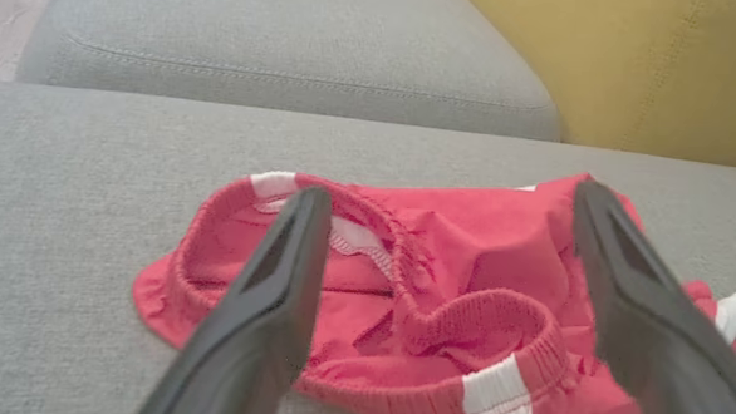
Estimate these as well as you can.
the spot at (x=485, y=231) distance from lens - 10.2 inches.
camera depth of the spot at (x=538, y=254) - 9.8 inches.
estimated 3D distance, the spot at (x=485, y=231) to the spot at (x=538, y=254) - 1.0 inches.
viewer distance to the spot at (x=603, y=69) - 27.4 inches.
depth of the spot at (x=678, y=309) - 2.9 inches.
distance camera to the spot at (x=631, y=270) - 3.2 inches.
